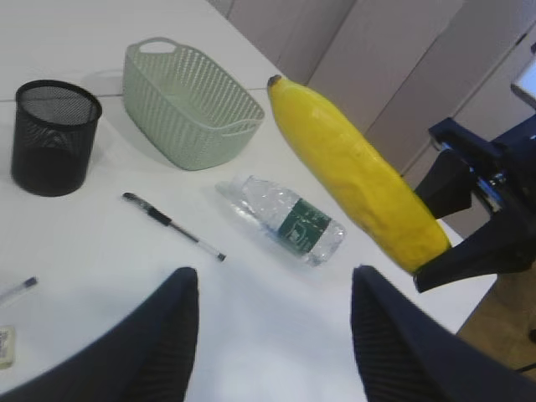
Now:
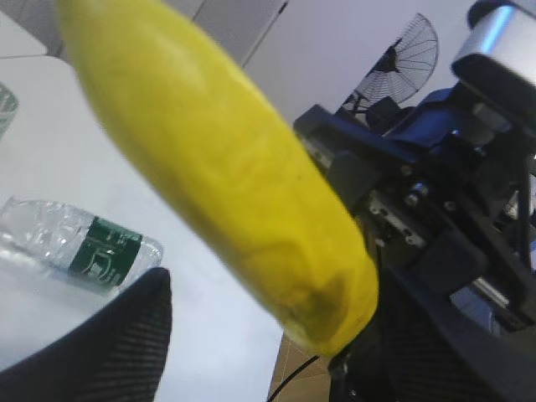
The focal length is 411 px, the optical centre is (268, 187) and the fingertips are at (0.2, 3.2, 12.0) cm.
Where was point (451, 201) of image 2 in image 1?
[526, 187]
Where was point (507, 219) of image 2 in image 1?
out of view
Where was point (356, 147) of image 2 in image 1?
[466, 145]
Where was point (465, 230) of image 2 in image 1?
[529, 208]
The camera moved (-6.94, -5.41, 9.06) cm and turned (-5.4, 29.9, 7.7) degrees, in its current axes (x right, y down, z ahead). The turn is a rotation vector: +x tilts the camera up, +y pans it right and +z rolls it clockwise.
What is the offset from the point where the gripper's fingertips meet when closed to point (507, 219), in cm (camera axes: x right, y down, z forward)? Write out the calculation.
Same point in image 1: out of view, so can't triangulate
Depth by eye ~ 22.0 cm
Right of the camera ~ 12.6 cm
Down from the camera ~ 1.7 cm
Offset = (right, down, depth) - fingertips = (12.6, 1.7, 22.0) - (0.2, 3.2, 12.0) = (12.4, -1.5, 10.0) cm
Between the fingers? no
